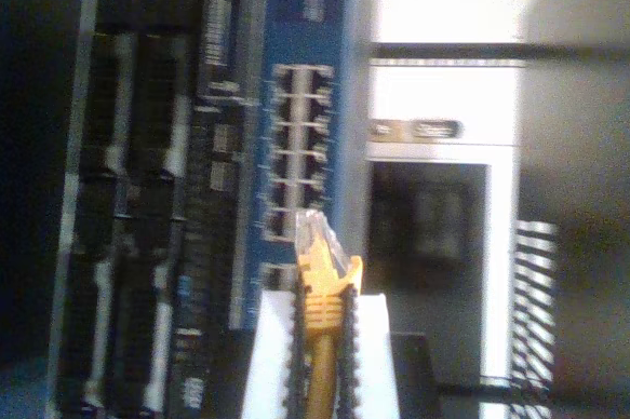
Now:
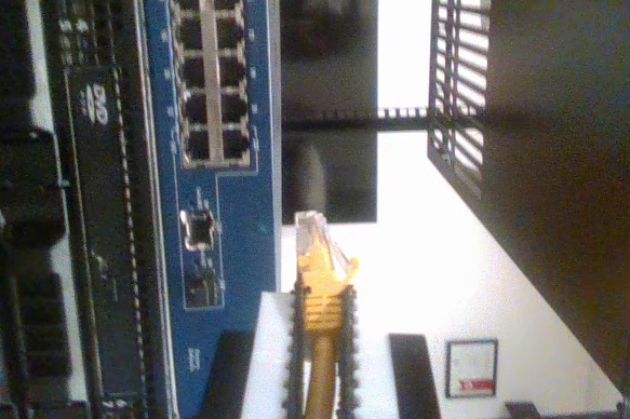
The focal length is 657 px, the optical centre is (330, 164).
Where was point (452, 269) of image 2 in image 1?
out of view
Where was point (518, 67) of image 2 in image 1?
[574, 354]
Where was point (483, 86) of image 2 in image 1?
[551, 363]
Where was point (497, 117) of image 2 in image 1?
[560, 396]
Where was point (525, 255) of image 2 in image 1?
out of view
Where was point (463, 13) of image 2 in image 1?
[541, 288]
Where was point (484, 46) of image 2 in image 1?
[554, 325]
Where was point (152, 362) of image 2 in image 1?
out of view
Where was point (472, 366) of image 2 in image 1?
out of view
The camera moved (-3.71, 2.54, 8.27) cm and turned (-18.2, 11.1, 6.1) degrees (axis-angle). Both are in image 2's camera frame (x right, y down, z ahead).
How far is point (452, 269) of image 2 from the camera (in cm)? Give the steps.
Match in image 1: out of view, so can't triangulate
Depth ≈ 308.1 cm
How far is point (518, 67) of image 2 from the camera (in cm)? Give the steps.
Match in image 1: (574, 354)
Lens distortion: small
Corrected for the turn = (574, 354) rotated by (18.2, -11.1, -6.1) degrees = (437, 118)
Shift in x = 437 − 518 = -81 px
Pixels from centre = 437 − 330 = 107 px
Depth = (focal length × move right − pixels from centre × move ahead) ÷ shift = (657 × (-3.71) − 107 × 8.27) ÷ (-81) = (-2437.47 − 884.89) ÷ (-81) = -3322.36 ÷ (-81) = 41.0 cm
